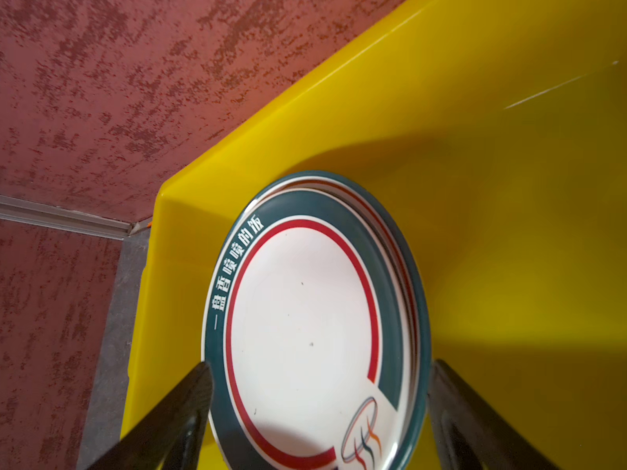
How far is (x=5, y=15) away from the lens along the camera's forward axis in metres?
0.17

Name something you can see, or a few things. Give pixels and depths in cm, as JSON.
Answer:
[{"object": "top plate", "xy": [302, 333], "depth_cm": 17.7}]

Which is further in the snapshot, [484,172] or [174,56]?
[174,56]

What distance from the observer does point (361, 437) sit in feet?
0.43

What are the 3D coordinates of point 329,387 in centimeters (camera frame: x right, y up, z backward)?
(1.0, -8.3, -15.5)

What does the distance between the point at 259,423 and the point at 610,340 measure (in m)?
0.20

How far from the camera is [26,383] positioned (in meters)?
0.52

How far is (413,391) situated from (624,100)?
175mm

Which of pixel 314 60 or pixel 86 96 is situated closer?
pixel 314 60

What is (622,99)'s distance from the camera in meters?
0.13

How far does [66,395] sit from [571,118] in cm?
86.2

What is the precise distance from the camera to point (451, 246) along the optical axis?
6.83 inches

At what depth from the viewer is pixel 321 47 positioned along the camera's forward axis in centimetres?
18.7

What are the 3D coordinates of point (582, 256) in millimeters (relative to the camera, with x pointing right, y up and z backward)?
(139, -10, -134)

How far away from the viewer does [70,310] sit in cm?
57.7

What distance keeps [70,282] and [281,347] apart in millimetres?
646

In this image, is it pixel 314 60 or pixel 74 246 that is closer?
pixel 314 60

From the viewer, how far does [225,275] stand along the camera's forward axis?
0.23 m
